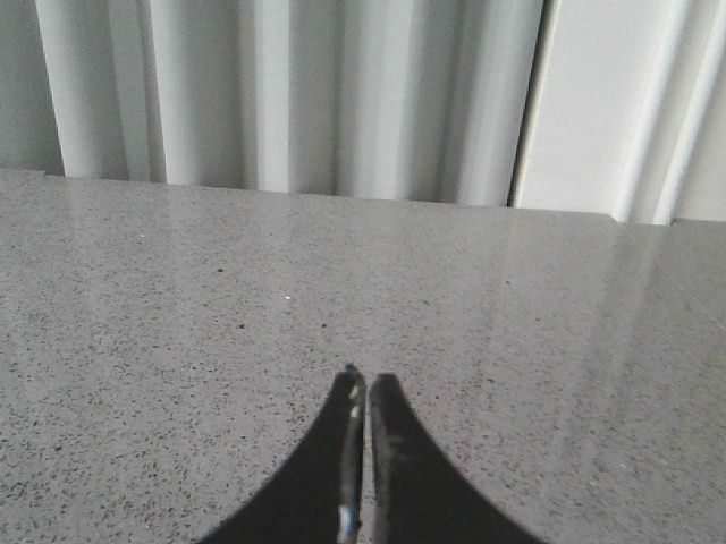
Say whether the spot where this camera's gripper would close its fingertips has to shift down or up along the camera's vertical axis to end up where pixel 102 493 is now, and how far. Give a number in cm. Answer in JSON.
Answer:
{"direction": "down", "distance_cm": 8.0}

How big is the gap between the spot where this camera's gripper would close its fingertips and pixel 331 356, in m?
0.266

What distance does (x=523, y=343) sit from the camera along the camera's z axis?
1.344 feet

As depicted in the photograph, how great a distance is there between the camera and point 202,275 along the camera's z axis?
470 mm

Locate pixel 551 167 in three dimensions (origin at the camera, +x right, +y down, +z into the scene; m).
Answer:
(0.215, -0.108, 0.651)

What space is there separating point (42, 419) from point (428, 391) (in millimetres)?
222

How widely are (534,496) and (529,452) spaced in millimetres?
31

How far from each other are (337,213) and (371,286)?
170 millimetres

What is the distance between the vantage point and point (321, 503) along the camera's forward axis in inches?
2.75

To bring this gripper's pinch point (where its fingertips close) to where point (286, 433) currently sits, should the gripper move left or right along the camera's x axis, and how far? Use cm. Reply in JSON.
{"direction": "left", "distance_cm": 4.6}

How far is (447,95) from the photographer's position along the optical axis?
64.2 centimetres

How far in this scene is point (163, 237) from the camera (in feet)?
1.752

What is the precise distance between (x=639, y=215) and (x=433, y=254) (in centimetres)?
28.6

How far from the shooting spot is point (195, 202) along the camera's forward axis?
623mm

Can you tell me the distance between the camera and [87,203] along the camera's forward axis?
59.7cm

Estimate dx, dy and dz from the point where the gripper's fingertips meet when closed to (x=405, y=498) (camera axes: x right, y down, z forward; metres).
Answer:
(0.004, -0.002, -0.047)

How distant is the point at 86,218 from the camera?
560 millimetres

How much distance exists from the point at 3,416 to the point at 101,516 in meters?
0.099

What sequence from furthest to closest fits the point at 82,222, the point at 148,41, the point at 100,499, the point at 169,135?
the point at 169,135, the point at 148,41, the point at 82,222, the point at 100,499

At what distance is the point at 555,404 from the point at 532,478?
0.069 m

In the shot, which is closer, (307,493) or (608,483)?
(307,493)

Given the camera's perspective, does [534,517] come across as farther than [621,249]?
No

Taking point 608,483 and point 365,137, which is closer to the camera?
point 608,483

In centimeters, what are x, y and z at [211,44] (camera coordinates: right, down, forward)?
(-17.1, -23.7, 61.6)

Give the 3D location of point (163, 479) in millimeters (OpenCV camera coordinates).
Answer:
(-101, 109, 278)

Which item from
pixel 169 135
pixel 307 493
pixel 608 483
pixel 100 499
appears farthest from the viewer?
pixel 169 135

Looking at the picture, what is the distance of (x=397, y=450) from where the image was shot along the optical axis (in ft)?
0.268
